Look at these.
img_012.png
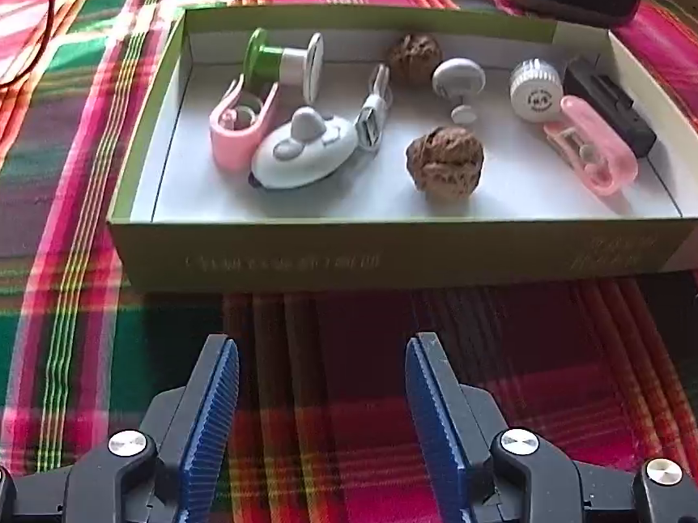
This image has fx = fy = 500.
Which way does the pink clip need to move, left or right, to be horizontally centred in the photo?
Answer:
Left.
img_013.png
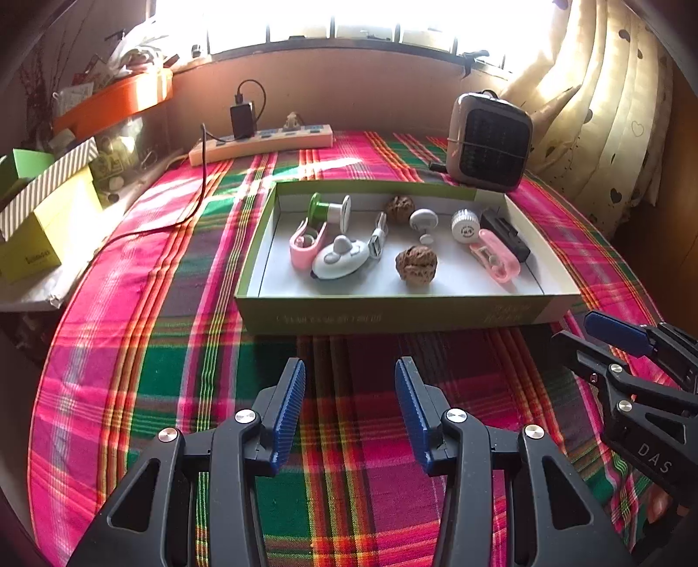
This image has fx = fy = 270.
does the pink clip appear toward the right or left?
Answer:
Right.
